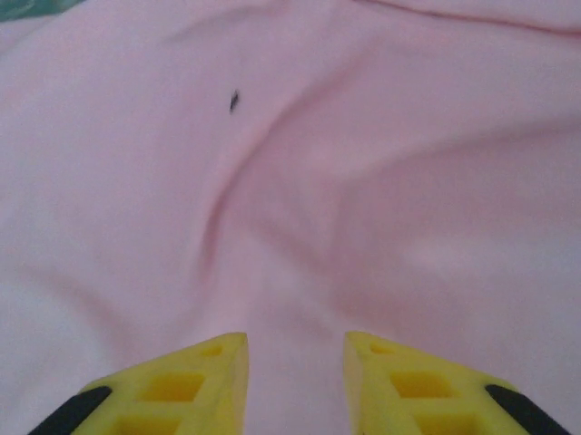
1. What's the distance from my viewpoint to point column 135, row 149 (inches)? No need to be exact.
Approximately 6 inches
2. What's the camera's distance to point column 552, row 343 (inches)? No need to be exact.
Approximately 5 inches
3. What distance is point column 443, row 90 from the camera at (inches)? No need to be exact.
Approximately 5 inches
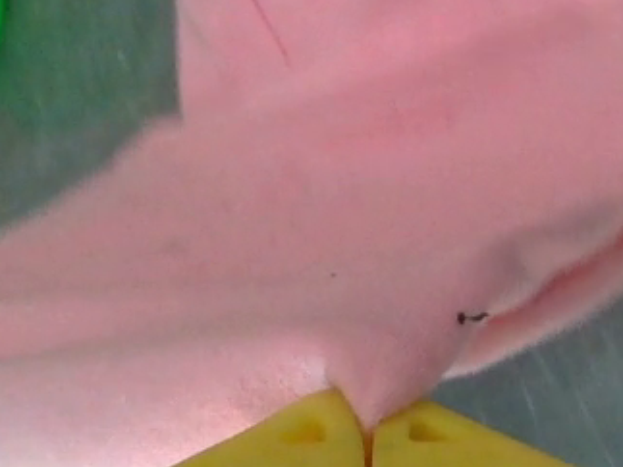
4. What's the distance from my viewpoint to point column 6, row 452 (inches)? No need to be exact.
Approximately 6 inches
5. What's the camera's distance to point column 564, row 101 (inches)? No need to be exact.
Approximately 8 inches
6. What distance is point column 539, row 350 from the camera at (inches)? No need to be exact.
Approximately 9 inches
